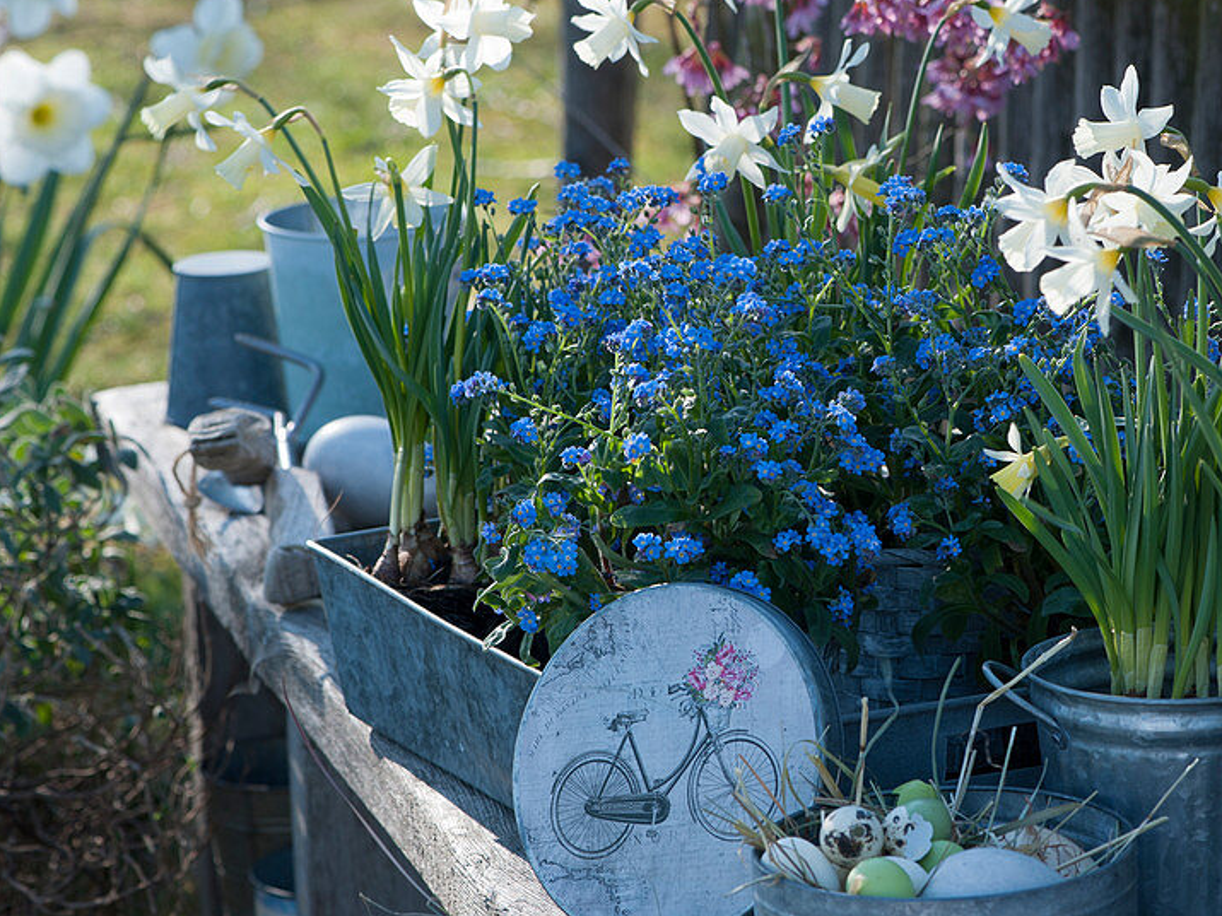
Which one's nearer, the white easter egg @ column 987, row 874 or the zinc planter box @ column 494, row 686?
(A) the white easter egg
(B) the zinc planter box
(A) the white easter egg

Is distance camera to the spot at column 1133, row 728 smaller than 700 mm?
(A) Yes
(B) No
(B) No

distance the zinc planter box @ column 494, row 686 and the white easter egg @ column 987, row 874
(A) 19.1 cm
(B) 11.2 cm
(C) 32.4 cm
(C) 32.4 cm

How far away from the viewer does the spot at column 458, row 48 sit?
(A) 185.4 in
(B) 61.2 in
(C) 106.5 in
(B) 61.2 in

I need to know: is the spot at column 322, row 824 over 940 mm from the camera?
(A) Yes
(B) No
(A) Yes

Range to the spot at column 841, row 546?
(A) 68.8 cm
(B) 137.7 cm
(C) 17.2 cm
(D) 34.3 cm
(B) 137.7 cm

